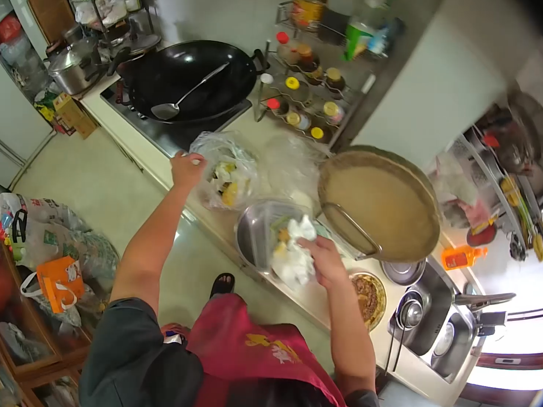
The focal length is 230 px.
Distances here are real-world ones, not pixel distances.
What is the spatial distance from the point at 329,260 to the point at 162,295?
1309mm

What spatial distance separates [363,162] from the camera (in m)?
0.449

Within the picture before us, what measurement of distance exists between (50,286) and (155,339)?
0.942 m

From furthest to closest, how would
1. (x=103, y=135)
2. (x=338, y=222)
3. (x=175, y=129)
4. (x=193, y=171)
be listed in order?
(x=103, y=135)
(x=175, y=129)
(x=338, y=222)
(x=193, y=171)

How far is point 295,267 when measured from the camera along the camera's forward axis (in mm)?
400

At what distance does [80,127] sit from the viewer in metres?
1.461

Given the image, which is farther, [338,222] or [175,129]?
[175,129]

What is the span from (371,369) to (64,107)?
7.648ft

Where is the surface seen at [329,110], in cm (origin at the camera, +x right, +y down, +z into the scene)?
(15.0, -23.2, 52.0)

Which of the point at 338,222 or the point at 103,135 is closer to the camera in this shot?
the point at 338,222

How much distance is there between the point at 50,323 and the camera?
1.975ft

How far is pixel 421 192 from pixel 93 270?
1655 mm

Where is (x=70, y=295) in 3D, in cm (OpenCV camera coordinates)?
(-95.9, 44.4, 69.2)

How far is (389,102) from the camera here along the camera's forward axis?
46.7cm

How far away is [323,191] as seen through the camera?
0.623 m

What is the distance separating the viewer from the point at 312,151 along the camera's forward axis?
0.742 m

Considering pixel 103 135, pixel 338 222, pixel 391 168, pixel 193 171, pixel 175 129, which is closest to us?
pixel 391 168

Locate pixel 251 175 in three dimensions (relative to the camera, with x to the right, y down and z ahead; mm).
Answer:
(-55, -81, 640)

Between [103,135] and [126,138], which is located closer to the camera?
[126,138]

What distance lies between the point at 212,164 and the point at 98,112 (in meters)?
0.735

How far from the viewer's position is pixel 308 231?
470mm

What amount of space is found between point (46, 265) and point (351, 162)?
4.468ft

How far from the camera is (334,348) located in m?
0.382
